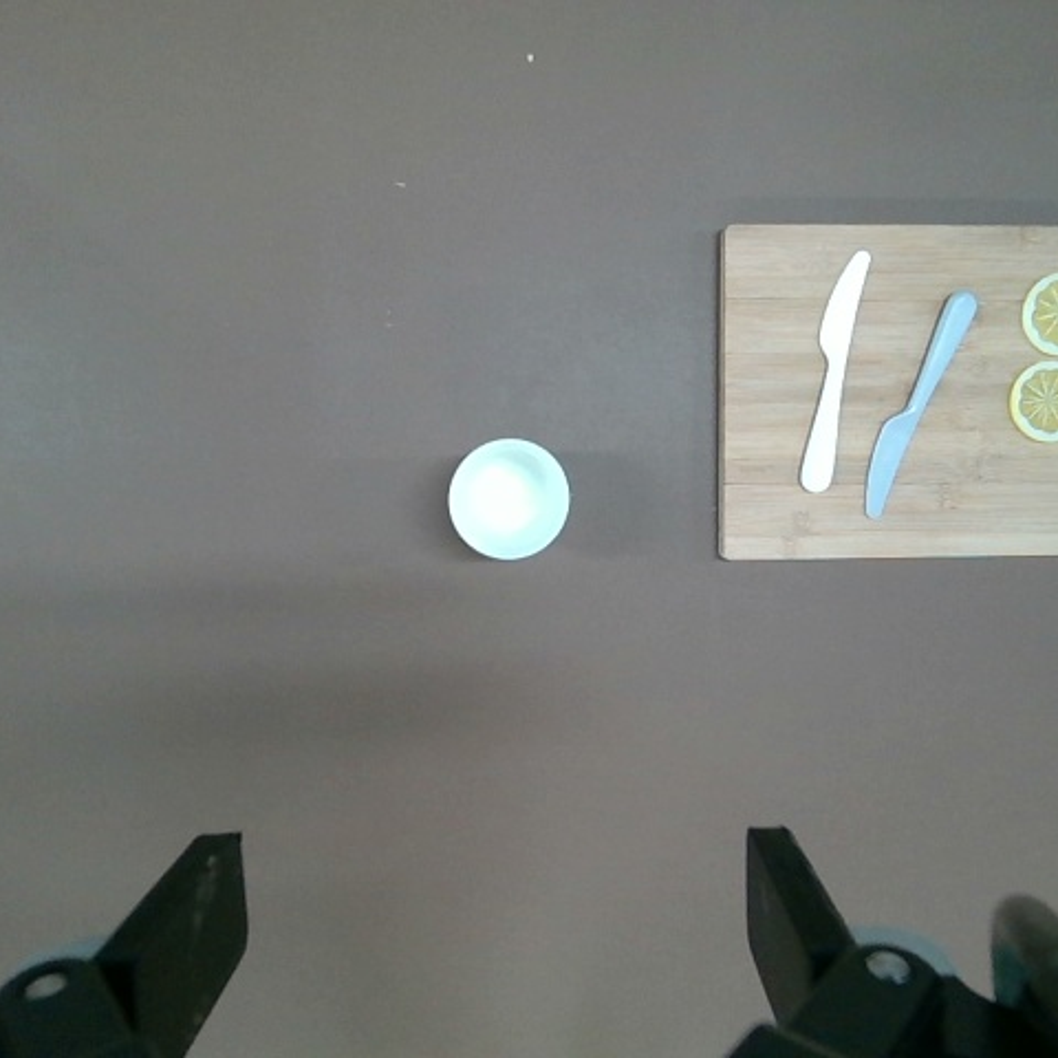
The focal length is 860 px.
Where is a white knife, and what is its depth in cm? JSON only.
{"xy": [838, 325], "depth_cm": 60.3}
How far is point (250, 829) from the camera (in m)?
0.636
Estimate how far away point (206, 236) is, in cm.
59.8
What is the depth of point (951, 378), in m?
0.614
